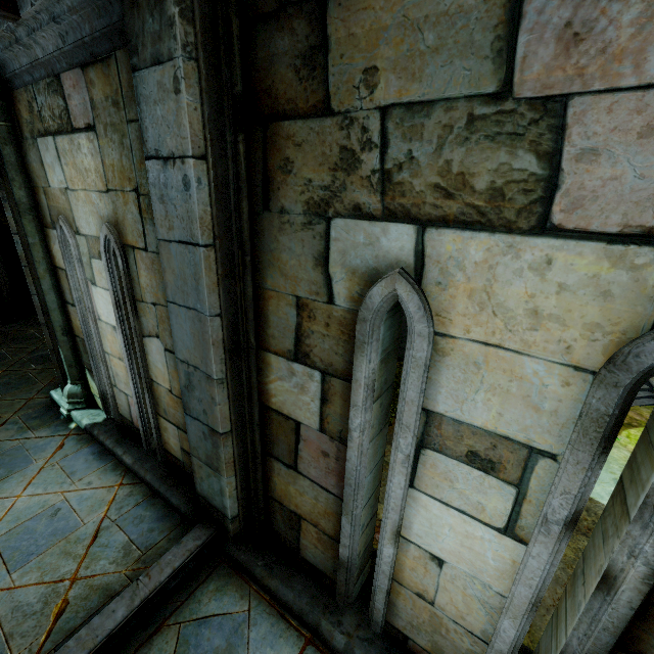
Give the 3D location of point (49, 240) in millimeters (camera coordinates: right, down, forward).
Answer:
(-3192, -993, 3762)

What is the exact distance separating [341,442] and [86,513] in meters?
2.96

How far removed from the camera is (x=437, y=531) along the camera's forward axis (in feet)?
5.88

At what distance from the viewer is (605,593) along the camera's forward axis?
1368 millimetres

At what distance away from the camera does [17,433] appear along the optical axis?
4.20 meters

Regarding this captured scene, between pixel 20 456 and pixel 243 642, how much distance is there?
3456 mm

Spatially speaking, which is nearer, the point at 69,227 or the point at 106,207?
the point at 106,207

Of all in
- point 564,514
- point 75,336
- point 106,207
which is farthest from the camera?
point 75,336

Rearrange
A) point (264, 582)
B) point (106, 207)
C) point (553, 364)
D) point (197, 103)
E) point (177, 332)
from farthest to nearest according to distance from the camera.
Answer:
point (106, 207) → point (264, 582) → point (177, 332) → point (197, 103) → point (553, 364)

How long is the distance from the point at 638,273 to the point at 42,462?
5380 mm

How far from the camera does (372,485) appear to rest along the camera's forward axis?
2.16 meters

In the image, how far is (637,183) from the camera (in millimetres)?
978

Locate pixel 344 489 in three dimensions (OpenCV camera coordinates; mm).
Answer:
(112, 1023, 2053)

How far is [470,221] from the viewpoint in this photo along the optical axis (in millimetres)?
1258

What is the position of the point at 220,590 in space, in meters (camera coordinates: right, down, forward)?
(-0.86, 2.13, 2.64)

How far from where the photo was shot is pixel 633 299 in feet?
3.47

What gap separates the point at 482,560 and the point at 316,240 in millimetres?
1855

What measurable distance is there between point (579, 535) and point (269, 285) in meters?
12.2

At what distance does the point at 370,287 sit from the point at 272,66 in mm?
1135

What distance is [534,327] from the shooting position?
124cm

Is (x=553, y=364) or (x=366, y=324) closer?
(x=553, y=364)

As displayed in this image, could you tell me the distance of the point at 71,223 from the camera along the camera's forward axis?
330 cm
